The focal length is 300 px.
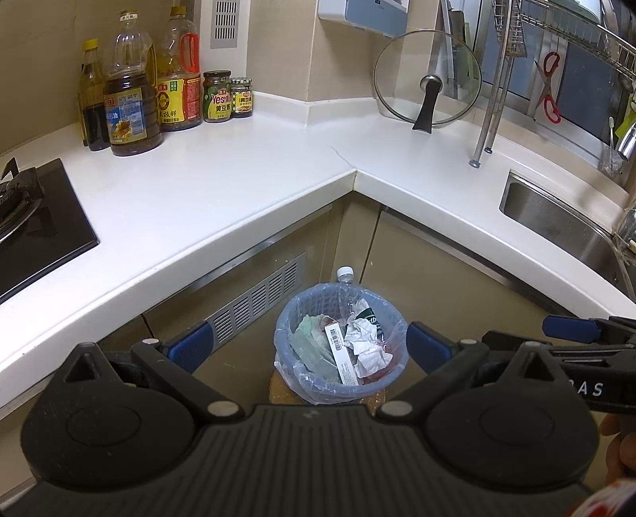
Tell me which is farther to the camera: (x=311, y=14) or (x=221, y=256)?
(x=311, y=14)

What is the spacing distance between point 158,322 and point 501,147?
96.0cm

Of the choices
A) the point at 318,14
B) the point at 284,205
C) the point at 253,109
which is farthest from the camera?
the point at 253,109

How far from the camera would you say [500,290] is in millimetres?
399

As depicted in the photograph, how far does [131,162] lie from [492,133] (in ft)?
3.066

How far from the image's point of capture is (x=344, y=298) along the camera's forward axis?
1.974ft

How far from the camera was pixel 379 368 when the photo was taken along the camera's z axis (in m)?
0.435

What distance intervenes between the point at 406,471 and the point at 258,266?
0.391 meters

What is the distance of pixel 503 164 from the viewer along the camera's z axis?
68.5 cm

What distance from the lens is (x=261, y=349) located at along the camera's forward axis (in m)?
0.551

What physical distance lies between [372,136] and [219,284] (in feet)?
1.582

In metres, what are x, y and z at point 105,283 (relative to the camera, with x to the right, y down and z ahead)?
(-0.192, 0.030, 0.232)

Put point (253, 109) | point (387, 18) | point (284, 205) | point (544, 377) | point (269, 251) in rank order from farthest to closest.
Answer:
1. point (253, 109)
2. point (387, 18)
3. point (269, 251)
4. point (284, 205)
5. point (544, 377)

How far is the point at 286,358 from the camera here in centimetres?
45.7

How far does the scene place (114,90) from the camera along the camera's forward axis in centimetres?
37.7

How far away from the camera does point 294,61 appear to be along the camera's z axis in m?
0.572

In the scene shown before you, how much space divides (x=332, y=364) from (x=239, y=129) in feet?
1.678

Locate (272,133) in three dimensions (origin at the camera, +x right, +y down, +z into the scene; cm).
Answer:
(-7.6, -24.7, 58.3)

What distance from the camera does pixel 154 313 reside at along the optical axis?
0.295 m

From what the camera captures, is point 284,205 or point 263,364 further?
point 263,364

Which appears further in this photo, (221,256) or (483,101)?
(483,101)

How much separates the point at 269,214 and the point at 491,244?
0.309m

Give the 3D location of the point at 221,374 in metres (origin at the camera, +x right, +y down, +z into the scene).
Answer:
(-0.154, 0.215, 0.474)
